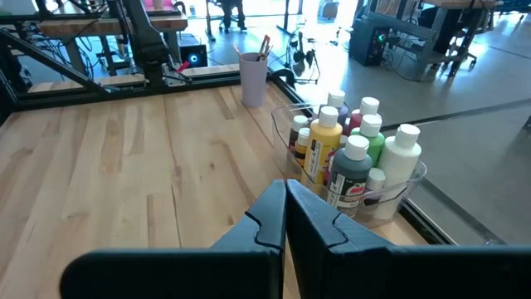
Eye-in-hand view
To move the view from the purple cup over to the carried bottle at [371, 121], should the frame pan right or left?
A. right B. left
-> A
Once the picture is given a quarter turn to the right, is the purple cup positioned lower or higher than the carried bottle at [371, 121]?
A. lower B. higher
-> B
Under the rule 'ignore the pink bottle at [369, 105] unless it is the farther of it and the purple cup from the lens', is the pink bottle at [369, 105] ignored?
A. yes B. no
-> A
